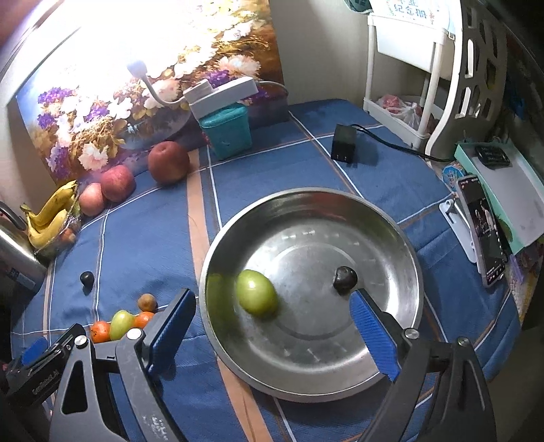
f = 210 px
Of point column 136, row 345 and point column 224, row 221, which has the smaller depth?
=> Point column 136, row 345.
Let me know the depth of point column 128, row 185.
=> 331 millimeters.
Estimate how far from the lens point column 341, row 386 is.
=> 141 millimeters.
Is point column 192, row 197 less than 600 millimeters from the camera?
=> Yes.
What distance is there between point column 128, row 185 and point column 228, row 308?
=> 316 millimeters.
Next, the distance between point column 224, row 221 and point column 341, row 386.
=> 241 millimeters.
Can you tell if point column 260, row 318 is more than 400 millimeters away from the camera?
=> No.
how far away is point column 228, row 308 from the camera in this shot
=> 211 millimeters.
